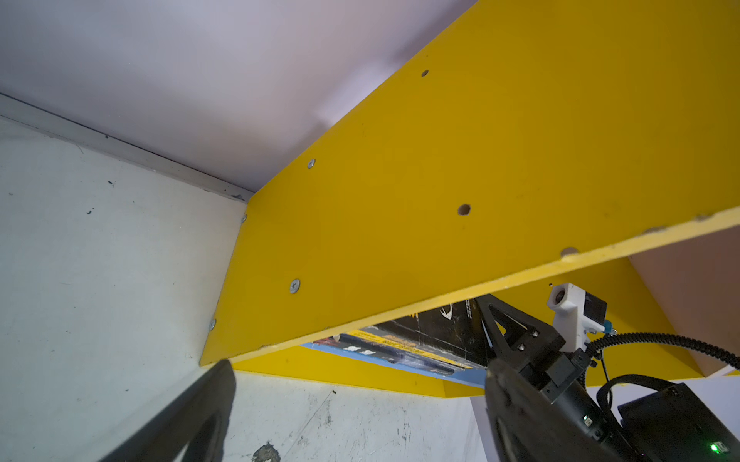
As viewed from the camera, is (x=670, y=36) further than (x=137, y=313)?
No

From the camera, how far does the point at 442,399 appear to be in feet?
1.85

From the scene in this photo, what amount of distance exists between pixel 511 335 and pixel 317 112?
1.085ft

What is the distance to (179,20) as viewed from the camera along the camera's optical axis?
0.667 feet

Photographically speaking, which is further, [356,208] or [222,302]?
[222,302]

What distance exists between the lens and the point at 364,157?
0.699 ft

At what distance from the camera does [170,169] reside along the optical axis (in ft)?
1.02

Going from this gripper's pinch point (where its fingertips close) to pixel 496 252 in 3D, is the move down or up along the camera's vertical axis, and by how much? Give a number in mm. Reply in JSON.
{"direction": "up", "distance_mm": 41}

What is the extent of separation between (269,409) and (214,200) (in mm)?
238

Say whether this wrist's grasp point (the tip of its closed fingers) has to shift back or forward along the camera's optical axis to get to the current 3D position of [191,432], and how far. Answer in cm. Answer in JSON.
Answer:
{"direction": "back", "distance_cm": 2.3}

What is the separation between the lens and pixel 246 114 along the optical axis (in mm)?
285

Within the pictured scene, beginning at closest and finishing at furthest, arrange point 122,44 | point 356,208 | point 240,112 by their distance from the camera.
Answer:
point 356,208
point 122,44
point 240,112

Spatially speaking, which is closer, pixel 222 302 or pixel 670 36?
pixel 670 36

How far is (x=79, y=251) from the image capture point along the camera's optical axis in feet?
0.70

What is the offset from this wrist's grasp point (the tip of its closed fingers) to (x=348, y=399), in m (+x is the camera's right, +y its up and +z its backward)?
(-0.021, -0.178, -0.278)

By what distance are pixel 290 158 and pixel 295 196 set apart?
106 mm

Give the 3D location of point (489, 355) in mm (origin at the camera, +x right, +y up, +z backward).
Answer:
(140, -134, -290)

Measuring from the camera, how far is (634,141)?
3.73 inches

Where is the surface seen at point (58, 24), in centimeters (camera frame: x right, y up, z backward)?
(-22.8, 14.3, -19.4)

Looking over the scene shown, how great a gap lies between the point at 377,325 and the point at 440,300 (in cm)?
6.1

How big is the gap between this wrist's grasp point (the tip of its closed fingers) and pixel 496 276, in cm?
6.5

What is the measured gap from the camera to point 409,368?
264mm

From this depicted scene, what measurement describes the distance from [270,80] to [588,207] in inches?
10.63

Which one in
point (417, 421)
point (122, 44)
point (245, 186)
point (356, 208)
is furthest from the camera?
point (417, 421)

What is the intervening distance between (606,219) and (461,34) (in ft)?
0.56

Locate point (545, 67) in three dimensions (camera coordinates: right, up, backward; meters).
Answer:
(0.093, 0.077, -0.133)

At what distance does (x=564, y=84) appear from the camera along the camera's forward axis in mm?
122
